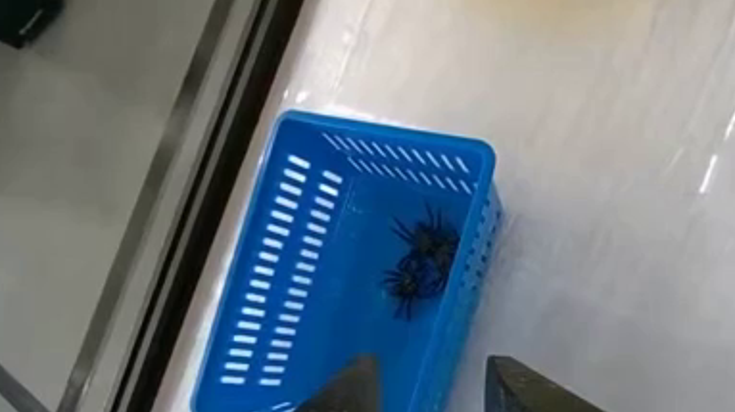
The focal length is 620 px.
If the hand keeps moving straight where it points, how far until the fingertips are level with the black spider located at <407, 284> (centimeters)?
About 18.8 cm

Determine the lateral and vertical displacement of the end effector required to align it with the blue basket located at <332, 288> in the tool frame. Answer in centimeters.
Left 3.4 cm / down 6.4 cm

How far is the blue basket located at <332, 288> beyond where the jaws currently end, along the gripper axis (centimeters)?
About 20.9 cm

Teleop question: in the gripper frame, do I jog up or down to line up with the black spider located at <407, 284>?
Down

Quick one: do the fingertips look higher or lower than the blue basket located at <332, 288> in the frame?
Lower

